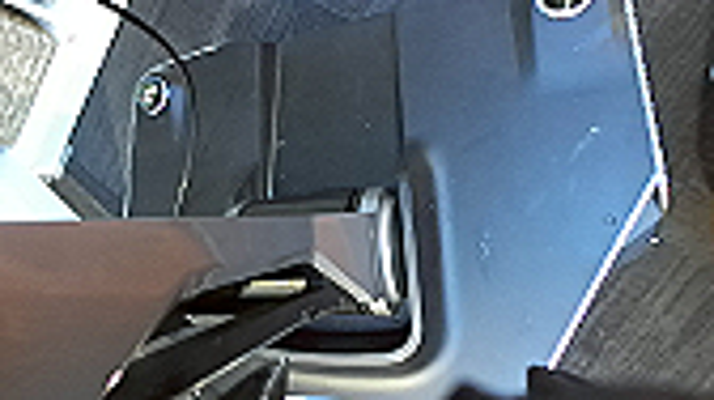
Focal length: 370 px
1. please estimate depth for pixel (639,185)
Roughly 13.4 in from the viewpoint.
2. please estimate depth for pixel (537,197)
Roughly 14.3 in from the viewpoint.
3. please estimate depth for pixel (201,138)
Roughly 20.3 in from the viewpoint.
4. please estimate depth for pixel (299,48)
Roughly 20.5 in from the viewpoint.
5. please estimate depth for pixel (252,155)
Roughly 19.1 in from the viewpoint.
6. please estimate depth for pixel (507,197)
Roughly 14.6 in from the viewpoint.
